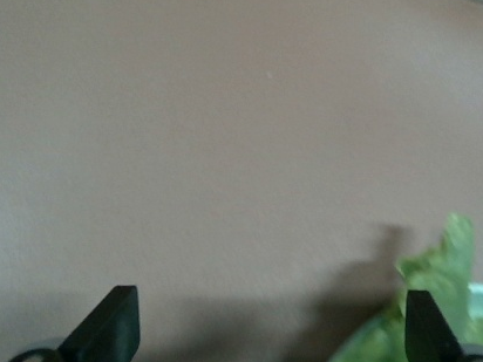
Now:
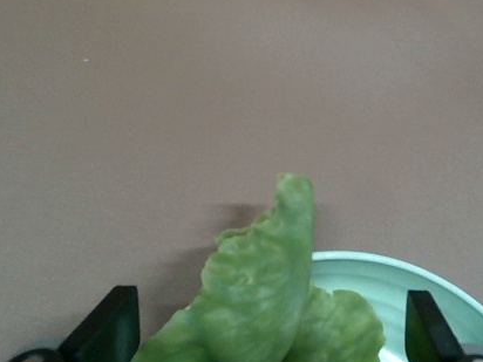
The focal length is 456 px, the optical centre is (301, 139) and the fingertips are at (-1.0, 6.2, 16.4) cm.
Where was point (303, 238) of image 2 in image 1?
[463, 274]
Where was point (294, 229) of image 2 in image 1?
[458, 265]
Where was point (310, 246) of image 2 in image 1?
[467, 281]
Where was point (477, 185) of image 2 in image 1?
out of view
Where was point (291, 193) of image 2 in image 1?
[456, 232]
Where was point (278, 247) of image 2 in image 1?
[450, 283]
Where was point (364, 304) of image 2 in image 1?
out of view
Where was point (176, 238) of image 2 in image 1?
[344, 250]
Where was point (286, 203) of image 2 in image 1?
[453, 241]
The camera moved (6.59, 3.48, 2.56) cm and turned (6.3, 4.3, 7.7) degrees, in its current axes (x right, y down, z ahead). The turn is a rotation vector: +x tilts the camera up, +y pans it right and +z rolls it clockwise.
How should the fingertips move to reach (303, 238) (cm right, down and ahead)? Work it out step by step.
In image 1: (463, 274)
Lens distortion: small
Corrected for the turn = (463, 274) rotated by (-6.3, -4.3, -7.7) degrees = (451, 305)
Shift in x = 451 - 303 = 148 px
Pixels from centre = 451 - 301 = 150 px
Depth = (focal length · move right - pixels from centre · move ahead) / shift = (456 · 6.59 - 150 · 2.56) / 148 = (3005.04 - 384) / 148 = 2621.04 / 148 = 17.7 cm
Right of the camera = (x - centre x) · depth / focal length = (303 - 301) · 17.7 / 456 = 0.1 cm
Down from the camera = (y - centre y) · depth / focal length = (238 - 139) · 17.7 / 456 = 3.8 cm
Offset = (right, down, depth) - fingertips = (0.1, 3.8, 17.7) - (-1.0, 6.2, 16.4) = (1.1, -2.4, 1.3) cm
Between the fingers? no
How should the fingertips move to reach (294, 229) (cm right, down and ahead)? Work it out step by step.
In image 1: (458, 265)
Lens distortion: small
Corrected for the turn = (458, 265) rotated by (-6.3, -4.3, -7.7) degrees = (444, 296)
Shift in x = 444 - 294 = 150 px
Pixels from centre = 444 - 301 = 143 px
Depth = (focal length · move right - pixels from centre · move ahead) / shift = (456 · 6.59 - 143 · 2.56) / 150 = (3005.04 - 366.08) / 150 = 2638.96 / 150 = 17.6 cm
Right of the camera = (x - centre x) · depth / focal length = (294 - 301) · 17.6 / 456 = -0.3 cm
Down from the camera = (y - centre y) · depth / focal length = (229 - 139) · 17.6 / 456 = 3.5 cm
Offset = (right, down, depth) - fingertips = (-0.3, 3.5, 17.6) - (-1.0, 6.2, 16.4) = (0.7, -2.7, 1.2) cm
Between the fingers? no
